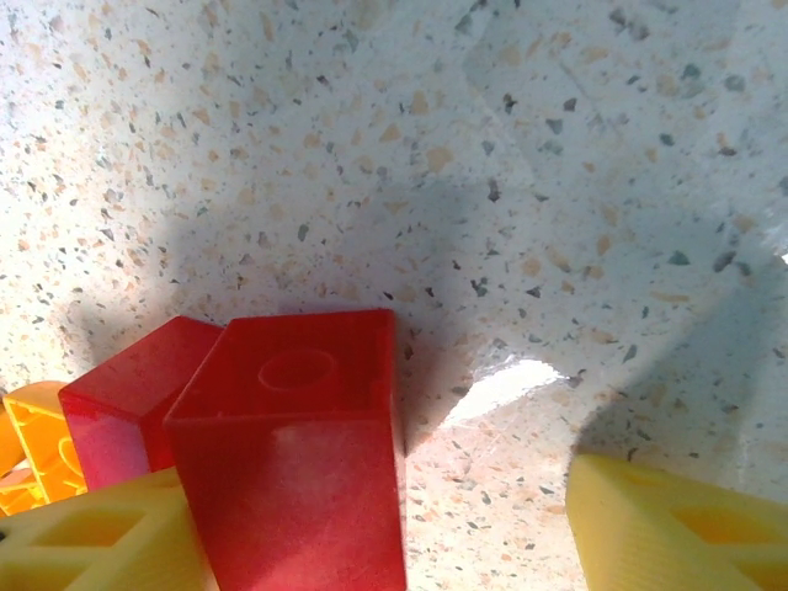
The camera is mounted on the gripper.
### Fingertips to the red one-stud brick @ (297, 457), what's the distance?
The Euclidean distance from the gripper fingertips to the red one-stud brick @ (297, 457) is 3.3 centimeters.

